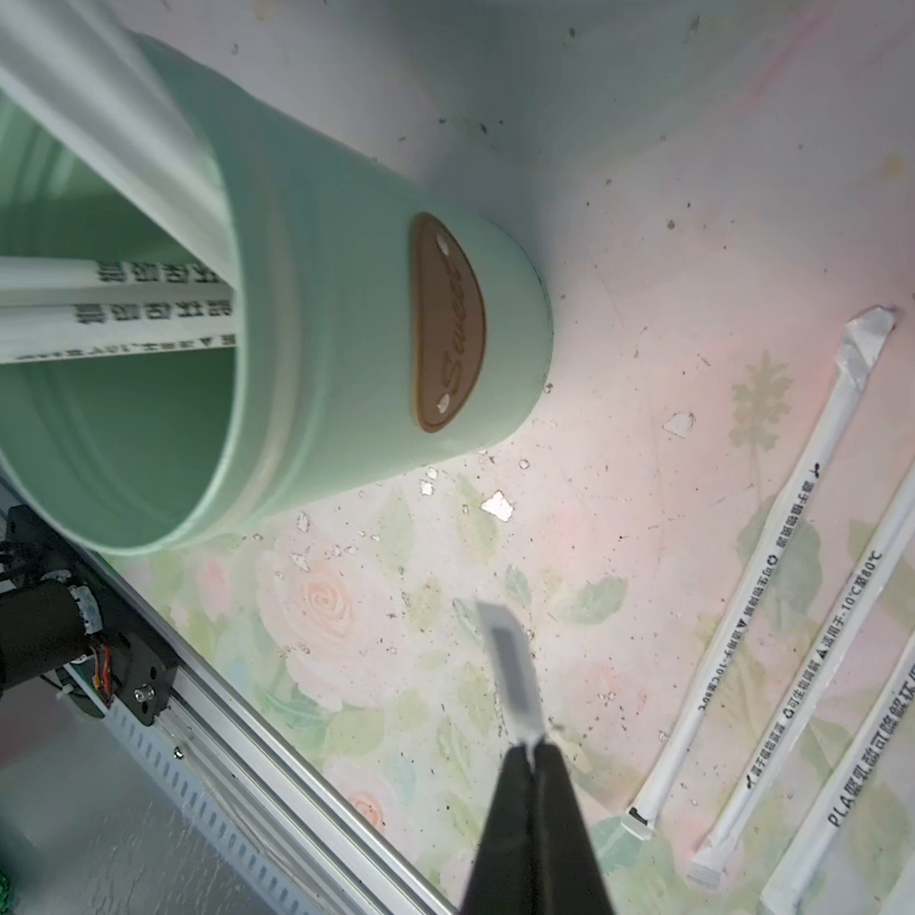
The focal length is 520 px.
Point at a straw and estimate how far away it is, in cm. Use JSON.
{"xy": [869, 328], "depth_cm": 18.6}
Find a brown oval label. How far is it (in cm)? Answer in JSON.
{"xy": [443, 280], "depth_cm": 14.8}
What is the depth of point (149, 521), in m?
0.140
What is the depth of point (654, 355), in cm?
21.7
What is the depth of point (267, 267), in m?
0.095
